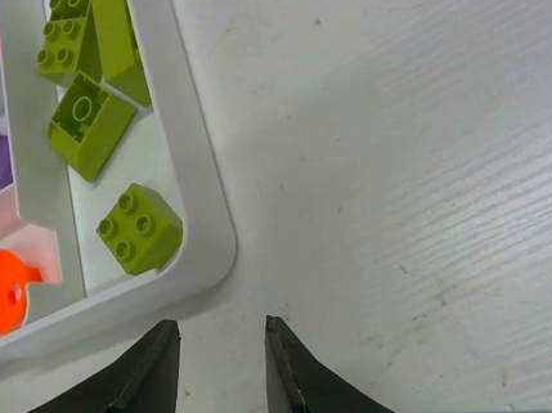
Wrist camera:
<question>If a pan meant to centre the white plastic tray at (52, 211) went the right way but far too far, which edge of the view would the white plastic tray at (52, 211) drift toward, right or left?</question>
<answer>right</answer>
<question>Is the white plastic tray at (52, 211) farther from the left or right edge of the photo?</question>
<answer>right</answer>
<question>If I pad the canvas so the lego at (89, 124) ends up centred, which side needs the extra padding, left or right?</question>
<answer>left</answer>
